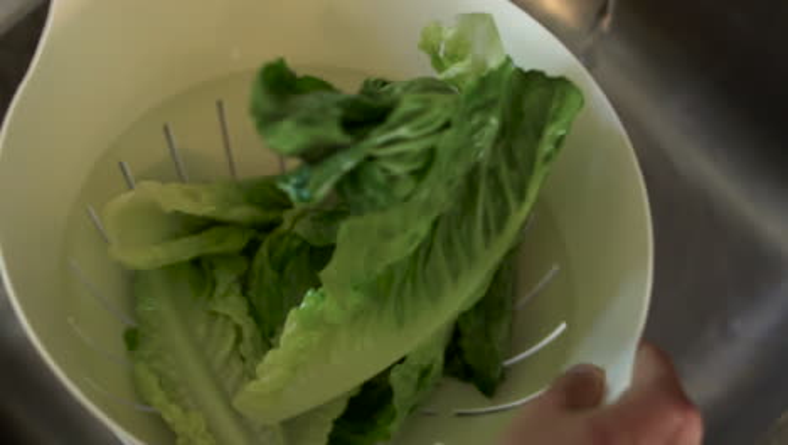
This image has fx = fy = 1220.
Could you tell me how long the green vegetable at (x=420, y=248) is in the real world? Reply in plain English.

At its longest, the green vegetable at (x=420, y=248) measures roughly 170 mm.

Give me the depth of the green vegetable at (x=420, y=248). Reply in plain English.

The green vegetable at (x=420, y=248) appears at a camera distance of 462 mm.

